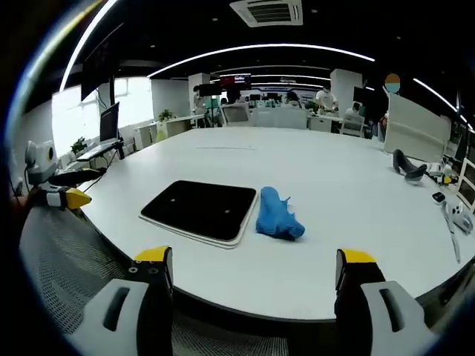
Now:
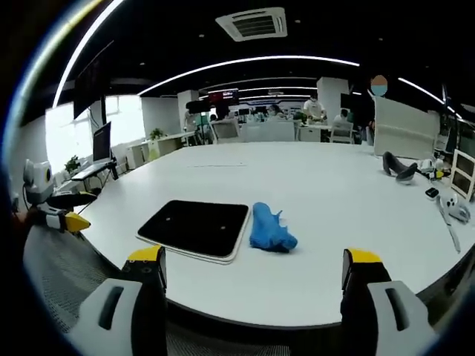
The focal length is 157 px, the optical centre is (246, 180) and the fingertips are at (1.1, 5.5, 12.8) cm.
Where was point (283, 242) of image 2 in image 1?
[290, 229]
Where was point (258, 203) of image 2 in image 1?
[267, 187]
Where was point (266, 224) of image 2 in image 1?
[273, 209]
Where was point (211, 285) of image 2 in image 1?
[213, 270]
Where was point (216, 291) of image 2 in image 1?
[218, 277]
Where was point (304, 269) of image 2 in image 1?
[309, 259]
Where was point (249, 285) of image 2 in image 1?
[252, 271]
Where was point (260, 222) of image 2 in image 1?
[268, 207]
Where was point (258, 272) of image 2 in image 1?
[263, 259]
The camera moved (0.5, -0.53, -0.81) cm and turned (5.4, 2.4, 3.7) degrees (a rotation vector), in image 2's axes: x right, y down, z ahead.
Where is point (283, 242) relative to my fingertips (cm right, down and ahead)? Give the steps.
Same point in image 1: (290, 229)
Lens distortion: small
Without the rotation = (290, 229) rotated by (-5.4, -2.4, -3.7) degrees = (288, 242)
Parallax in x = 288 - 283 = 5 px, too small to triangulate
Depth by eye ~ 21.1 cm
Right of the camera ~ 5.5 cm
Down from the camera ~ 9.0 cm
From the fingertips = (right, down, depth) - fingertips = (5.5, 9.0, 21.1) - (1.1, 5.5, 12.8) = (4.4, 3.5, 8.3) cm
If I closed now, would that point be between the fingertips? no
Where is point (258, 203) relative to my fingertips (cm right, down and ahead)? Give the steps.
Same point in image 1: (267, 187)
Lens distortion: small
Without the rotation = (267, 187) rotated by (-5.4, -2.4, -3.7) degrees = (261, 201)
Parallax in x = 261 - 258 = 3 px, too small to triangulate
Depth by eye ~ 30.6 cm
Right of the camera = (x - centre x) * depth / focal length = (258 - 246) * 30.6 / 157 = 2.3 cm
Down from the camera = (y - centre y) * depth / focal length = (203 - 180) * 30.6 / 157 = 4.5 cm
From the fingertips = (right, down, depth) - fingertips = (2.3, 4.5, 30.6) - (1.1, 5.5, 12.8) = (1.2, -1.0, 17.8) cm
If I closed now, would that point be between the fingertips? no
